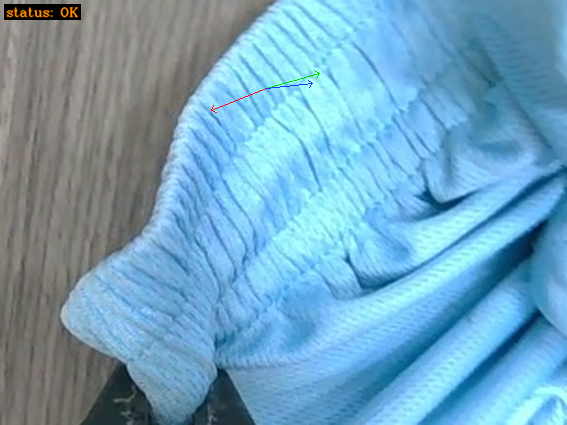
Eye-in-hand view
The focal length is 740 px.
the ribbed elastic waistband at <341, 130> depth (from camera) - 15 centimeters
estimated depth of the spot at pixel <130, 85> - 15 centimeters
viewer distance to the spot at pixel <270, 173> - 14 centimeters
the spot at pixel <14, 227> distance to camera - 14 centimeters
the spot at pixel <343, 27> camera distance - 15 centimeters
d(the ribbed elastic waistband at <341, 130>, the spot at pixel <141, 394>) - 7 centimeters
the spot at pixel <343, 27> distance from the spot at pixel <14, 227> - 8 centimeters
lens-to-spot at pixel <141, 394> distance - 12 centimeters
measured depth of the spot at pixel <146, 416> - 11 centimeters
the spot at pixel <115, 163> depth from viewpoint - 15 centimeters
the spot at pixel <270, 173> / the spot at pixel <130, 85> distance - 3 centimeters
